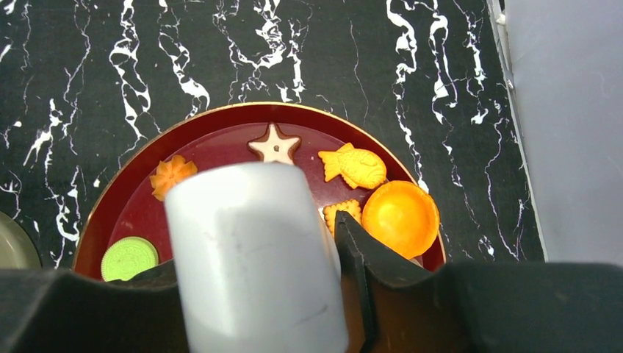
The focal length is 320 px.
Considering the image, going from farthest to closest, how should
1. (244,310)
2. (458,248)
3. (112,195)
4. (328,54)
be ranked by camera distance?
(328,54), (458,248), (112,195), (244,310)

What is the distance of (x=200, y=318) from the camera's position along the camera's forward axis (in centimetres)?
6.9

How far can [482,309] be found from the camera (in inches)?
1.23

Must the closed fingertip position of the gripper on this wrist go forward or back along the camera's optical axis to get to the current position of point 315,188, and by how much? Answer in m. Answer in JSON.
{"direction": "forward", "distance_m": 0.145}

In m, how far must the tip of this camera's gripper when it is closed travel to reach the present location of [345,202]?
0.142

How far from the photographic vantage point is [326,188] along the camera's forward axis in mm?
294

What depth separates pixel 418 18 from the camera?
337mm

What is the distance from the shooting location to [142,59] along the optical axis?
11.99 inches

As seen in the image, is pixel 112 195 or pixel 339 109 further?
pixel 339 109

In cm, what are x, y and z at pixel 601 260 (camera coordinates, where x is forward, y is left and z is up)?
(28.3, -26.0, -7.3)

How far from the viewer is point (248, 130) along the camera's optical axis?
11.63 inches

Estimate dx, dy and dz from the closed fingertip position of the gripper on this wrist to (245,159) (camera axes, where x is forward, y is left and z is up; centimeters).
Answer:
(14.4, 5.3, 3.6)

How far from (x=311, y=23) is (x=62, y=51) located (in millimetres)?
242

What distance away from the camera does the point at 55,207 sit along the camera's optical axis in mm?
276

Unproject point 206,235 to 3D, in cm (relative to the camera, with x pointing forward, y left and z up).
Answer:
(8.1, 2.7, -1.4)

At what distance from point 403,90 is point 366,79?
1.56 inches

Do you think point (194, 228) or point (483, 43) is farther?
point (483, 43)

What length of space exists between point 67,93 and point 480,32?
41.9 centimetres

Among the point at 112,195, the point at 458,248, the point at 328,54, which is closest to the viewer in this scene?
the point at 112,195

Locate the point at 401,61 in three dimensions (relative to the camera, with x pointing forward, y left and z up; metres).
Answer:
(0.327, -0.092, 0.122)

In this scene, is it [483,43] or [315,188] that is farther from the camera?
[483,43]

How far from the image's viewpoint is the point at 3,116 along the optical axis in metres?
0.285

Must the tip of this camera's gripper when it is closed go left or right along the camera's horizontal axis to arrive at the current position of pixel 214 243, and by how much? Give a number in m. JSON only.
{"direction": "left", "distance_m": 0.017}

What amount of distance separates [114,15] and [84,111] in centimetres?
10.1

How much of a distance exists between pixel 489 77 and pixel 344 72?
155 millimetres

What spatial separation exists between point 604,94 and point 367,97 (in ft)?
0.657

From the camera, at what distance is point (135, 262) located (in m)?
0.262
